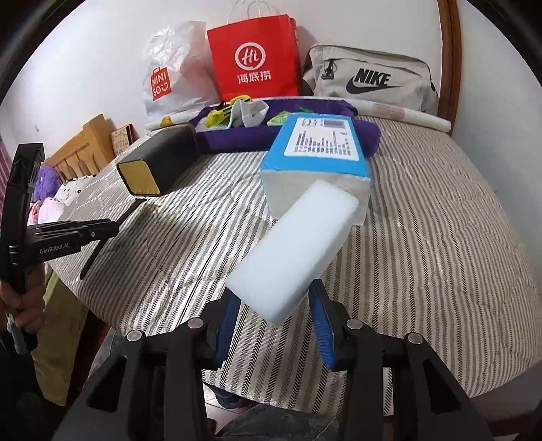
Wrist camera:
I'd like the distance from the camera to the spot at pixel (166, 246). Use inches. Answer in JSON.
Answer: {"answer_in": 7.7}
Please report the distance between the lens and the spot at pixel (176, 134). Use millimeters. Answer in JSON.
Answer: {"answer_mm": 265}
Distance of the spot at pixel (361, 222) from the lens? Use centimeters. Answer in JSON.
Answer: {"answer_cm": 17.8}
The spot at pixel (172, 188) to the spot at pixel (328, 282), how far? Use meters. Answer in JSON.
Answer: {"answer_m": 0.243}
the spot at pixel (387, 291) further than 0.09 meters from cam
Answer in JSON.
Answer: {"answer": true}
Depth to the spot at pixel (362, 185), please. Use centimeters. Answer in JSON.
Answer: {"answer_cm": 14.7}
